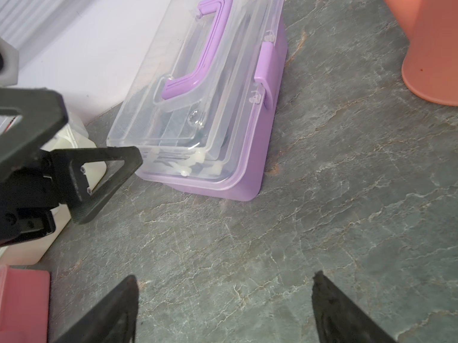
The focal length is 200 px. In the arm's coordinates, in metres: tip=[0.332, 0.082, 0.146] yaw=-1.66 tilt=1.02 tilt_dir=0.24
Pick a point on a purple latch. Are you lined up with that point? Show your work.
Purple latch: pixel (266, 74)
Going straight down, the gripper lands at: (286, 288)
Offset right in the image: about 0.021 m (as if seen from straight overhead; perspective puts the point's pixel left of the landing spot)
Offset up in the image: about 0.190 m
Image right, in the arm's axes = (cos(yaw), sin(yaw)) = (cos(-1.66), sin(-1.66)) = (-0.089, -0.996)
Image up, in the arm's axes = (-sin(yaw), cos(yaw)) = (0.996, -0.089)
Move = offset right * image right + offset up * image up = 0.021 * (-0.089, -0.996) + 0.190 * (0.996, -0.089) = (0.187, -0.038) m
New position = tip + move = (0.332, 0.082) + (0.187, -0.038) = (0.519, 0.044) m
Distance to move = sqrt(0.187^2 + (-0.038)^2) = 0.191 m
Lined up (within 0.02 m)? 0.191 >= 0.02, so no
